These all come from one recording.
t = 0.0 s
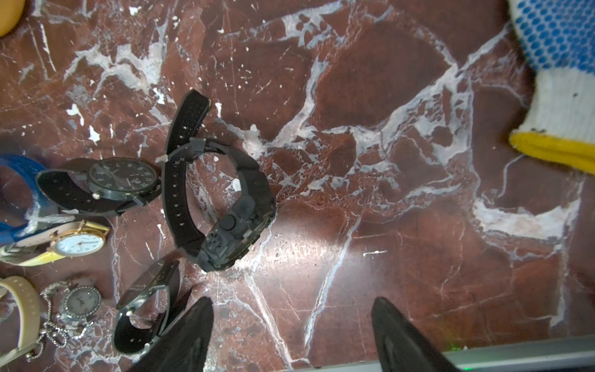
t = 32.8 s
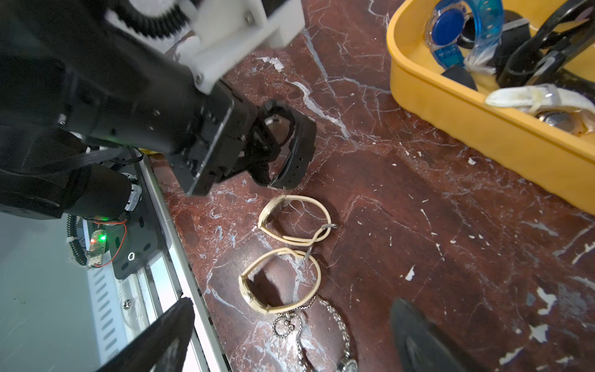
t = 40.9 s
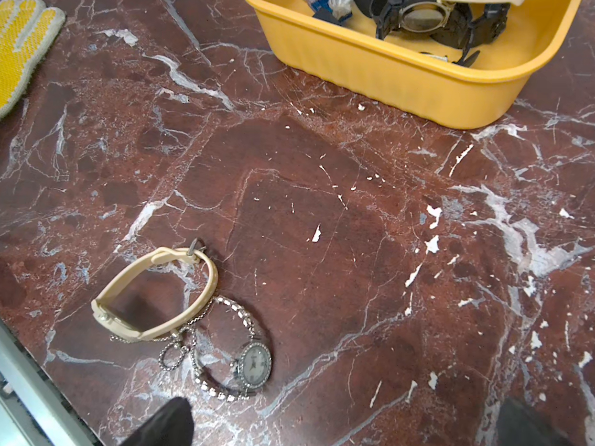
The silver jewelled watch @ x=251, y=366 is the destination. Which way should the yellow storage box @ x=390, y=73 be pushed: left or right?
left
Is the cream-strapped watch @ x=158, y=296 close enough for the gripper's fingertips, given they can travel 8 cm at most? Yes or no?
no
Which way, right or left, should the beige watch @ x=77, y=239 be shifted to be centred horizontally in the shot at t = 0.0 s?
right
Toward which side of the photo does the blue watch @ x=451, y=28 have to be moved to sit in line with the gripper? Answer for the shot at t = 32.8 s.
left
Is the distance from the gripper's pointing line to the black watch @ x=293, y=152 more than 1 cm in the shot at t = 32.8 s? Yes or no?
yes
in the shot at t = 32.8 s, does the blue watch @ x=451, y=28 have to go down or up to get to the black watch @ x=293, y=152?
down
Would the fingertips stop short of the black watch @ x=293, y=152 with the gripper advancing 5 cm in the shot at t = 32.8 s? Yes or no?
yes
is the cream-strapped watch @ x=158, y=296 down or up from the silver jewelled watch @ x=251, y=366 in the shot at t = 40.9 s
up
